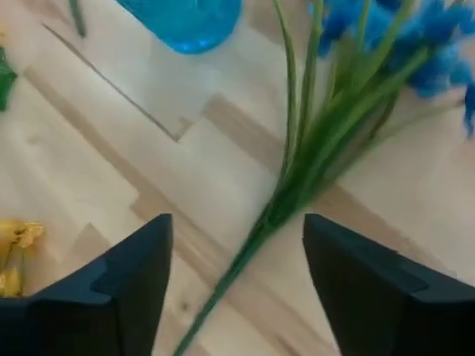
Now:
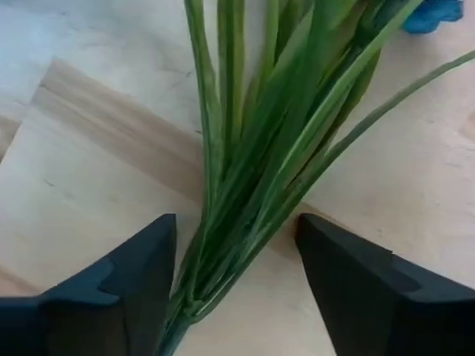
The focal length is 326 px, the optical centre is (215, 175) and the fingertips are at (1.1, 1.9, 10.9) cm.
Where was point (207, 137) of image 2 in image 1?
[287, 142]
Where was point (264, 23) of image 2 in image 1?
[327, 83]
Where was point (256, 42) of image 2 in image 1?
[325, 95]
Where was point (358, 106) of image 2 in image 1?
[382, 129]
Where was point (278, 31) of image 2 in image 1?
[334, 89]
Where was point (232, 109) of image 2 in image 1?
[304, 128]
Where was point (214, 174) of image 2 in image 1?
[288, 162]
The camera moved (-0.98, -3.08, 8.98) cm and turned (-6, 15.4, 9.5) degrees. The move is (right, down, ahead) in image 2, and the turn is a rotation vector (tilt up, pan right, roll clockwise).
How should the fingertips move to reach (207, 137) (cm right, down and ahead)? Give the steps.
Match in image 1: (287, 142)
Lens distortion: small
Without the rotation = (287, 142) rotated by (6, -15.4, -9.5) degrees = (190, 104)
Shift in y = 104 - 137 = -33 px
Pixels from centre = 104 - 175 = -71 px
Depth = (focal length * move down - pixels from centre * move ahead) / shift = (326 * (-3.08) - (-71) * 8.98) / (-33) = (-1004.08 - (-637.58)) / (-33) = -366.5 / (-33) = 11.1 cm
Right of the camera = (x - centre x) * depth / focal length = (207 - 215) * 11.1 / 326 = -0.3 cm
Down from the camera = (y - centre y) * depth / focal length = (137 - 175) * 11.1 / 326 = -1.3 cm
Offset = (right, down, depth) - fingertips = (-0.3, -1.3, 11.1) - (1.1, 1.9, 10.9) = (-1.4, -3.2, 0.2) cm
Between the fingers? no
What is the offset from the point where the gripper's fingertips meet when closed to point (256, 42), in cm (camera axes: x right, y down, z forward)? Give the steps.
Match in image 1: (325, 95)
Lens distortion: small
Without the rotation = (325, 95) rotated by (6, -15.4, -9.5) degrees = (219, 53)
Shift in x = 219 - 256 = -37 px
Pixels from centre = 219 - 215 = 4 px
Depth = (focal length * move right - pixels from centre * move ahead) / shift = (326 * (-0.98) - 4 * 8.98) / (-37) = (-319.48 - 35.92) / (-37) = -355.4 / (-37) = 9.6 cm
Right of the camera = (x - centre x) * depth / focal length = (256 - 215) * 9.6 / 326 = 1.2 cm
Down from the camera = (y - centre y) * depth / focal length = (42 - 175) * 9.6 / 326 = -3.9 cm
Offset = (right, down, depth) - fingertips = (1.2, -3.9, 9.6) - (1.1, 1.9, 10.9) = (0.1, -5.8, -1.3) cm
Between the fingers? no
